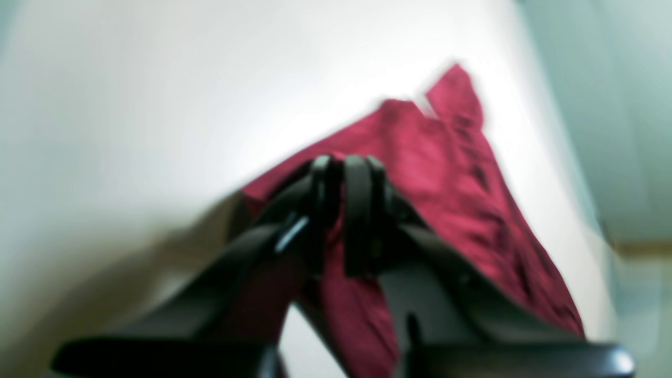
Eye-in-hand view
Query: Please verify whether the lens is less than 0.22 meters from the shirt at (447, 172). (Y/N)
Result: N
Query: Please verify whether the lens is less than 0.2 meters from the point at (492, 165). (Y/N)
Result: N
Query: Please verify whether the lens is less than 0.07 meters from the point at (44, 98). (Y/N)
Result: N
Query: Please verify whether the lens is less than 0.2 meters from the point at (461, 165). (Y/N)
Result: N
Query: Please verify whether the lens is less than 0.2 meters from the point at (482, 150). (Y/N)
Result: N
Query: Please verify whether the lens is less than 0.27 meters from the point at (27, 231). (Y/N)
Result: Y
